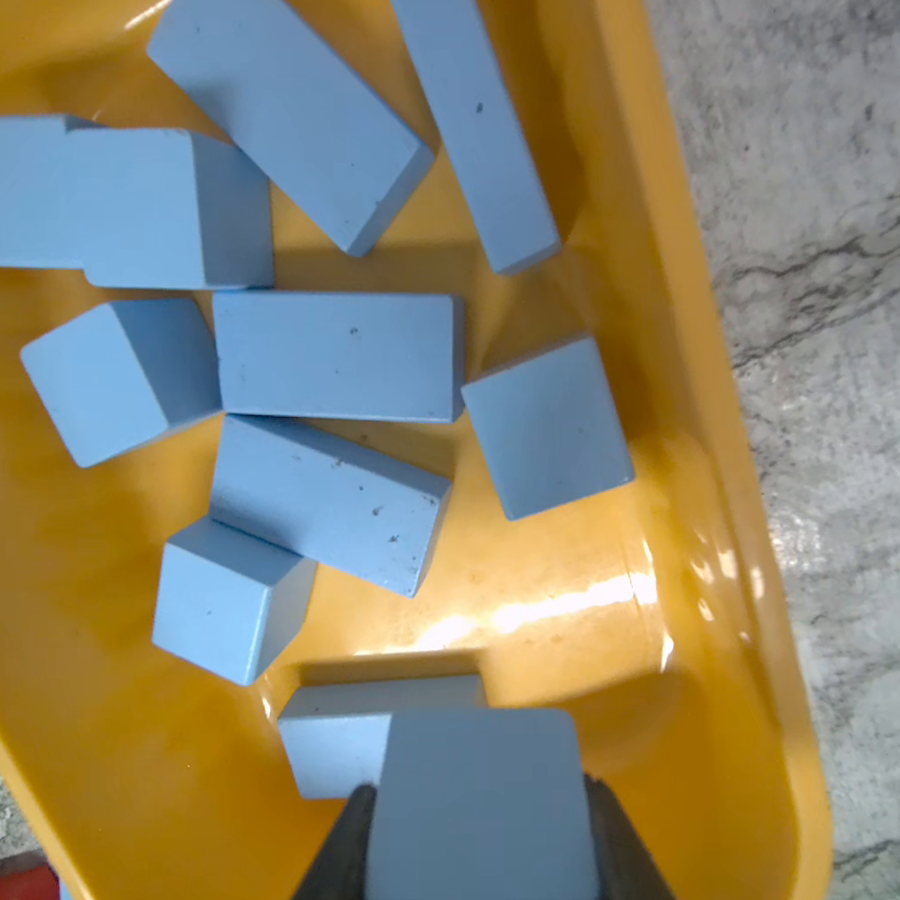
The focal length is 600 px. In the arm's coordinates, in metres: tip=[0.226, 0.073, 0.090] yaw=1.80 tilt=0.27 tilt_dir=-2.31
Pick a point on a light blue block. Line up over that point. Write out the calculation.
Light blue block: at (317, 355)
Spot straight below the gripper: (487, 823)
Offset right in the picture ~ -0.051 m
Offset up in the picture ~ 0.065 m
Picture right, in the arm's axes = (cos(yaw), sin(yaw)) = (cos(1.80), sin(1.80)) = (-0.227, 0.974)
Picture up, in the arm's axes = (-sin(yaw), cos(yaw)) = (-0.974, -0.227)
Move = offset right * picture right + offset up * picture up = -0.051 * (-0.227, 0.974) + 0.065 * (-0.974, -0.227) = (-0.052, -0.064) m
Goal = tip + move = (0.226, 0.073) + (-0.052, -0.064) = (0.174, 0.009) m
Distance to move = sqrt((-0.052)**2 + (-0.064)**2) = 0.082 m
Lined up to begin with (within 0.02 m)? 0.082 >= 0.02, so no
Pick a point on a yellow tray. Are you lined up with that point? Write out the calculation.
Yellow tray: at (614, 603)
Spot straight below the gripper: (487, 823)
Offset right in the picture ~ 0.023 m
Offset up in the picture ~ 0.002 m
Picture right, in the arm's axes = (cos(yaw), sin(yaw)) = (cos(1.80), sin(1.80)) = (-0.227, 0.974)
Picture up, in the arm's axes = (-sin(yaw), cos(yaw)) = (-0.974, -0.227)
Move = offset right * picture right + offset up * picture up = 0.023 * (-0.227, 0.974) + 0.002 * (-0.974, -0.227) = (-0.007, 0.022) m
Goal = tip + move = (0.226, 0.073) + (-0.007, 0.022) = (0.219, 0.095) m
Distance to move = sqrt((-0.007)**2 + 0.022**2) = 0.023 m
Lined up (within 0.02 m)? 0.023 >= 0.02, so no
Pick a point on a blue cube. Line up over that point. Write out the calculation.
Blue cube: at (543, 411)
Spot straight below the gripper: (487, 823)
Offset right in the picture ~ 0.004 m
Offset up in the picture ~ 0.056 m
Picture right, in the arm's axes = (cos(yaw), sin(yaw)) = (cos(1.80), sin(1.80)) = (-0.227, 0.974)
Picture up, in the arm's axes = (-sin(yaw), cos(yaw)) = (-0.974, -0.227)
Move = offset right * picture right + offset up * picture up = 0.004 * (-0.227, 0.974) + 0.056 * (-0.974, -0.227) = (-0.055, -0.009) m
Goal = tip + move = (0.226, 0.073) + (-0.055, -0.009) = (0.171, 0.064) m
Distance to move = sqrt((-0.055)**2 + (-0.009)**2) = 0.056 m
Lined up to begin with (within 0.02 m)? 0.056 >= 0.02, so no
